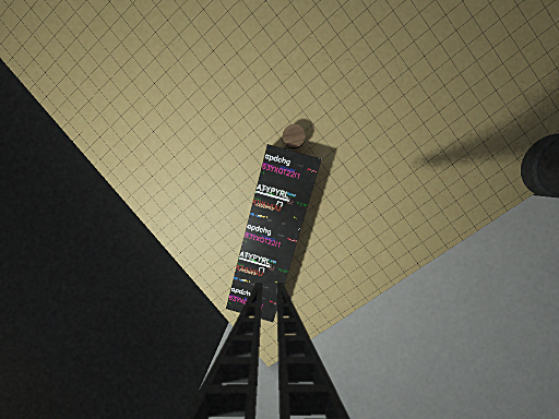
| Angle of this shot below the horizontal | 80° |
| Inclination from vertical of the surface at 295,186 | 90° |
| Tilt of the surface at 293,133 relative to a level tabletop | 0° |
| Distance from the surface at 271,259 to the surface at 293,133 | 185 mm |
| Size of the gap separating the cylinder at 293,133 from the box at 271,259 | 5 mm |
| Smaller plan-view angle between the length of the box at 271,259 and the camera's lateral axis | 75° |
